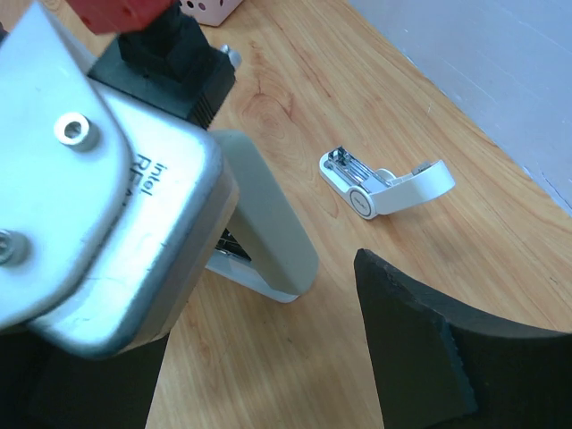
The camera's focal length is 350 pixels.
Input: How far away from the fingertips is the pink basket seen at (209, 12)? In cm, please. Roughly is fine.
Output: Distance is 34 centimetres.
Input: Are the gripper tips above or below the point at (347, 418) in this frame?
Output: In the frame, the gripper tips are above the point at (347, 418).
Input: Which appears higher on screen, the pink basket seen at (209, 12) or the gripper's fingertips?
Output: The pink basket seen at (209, 12) is higher in the photo.
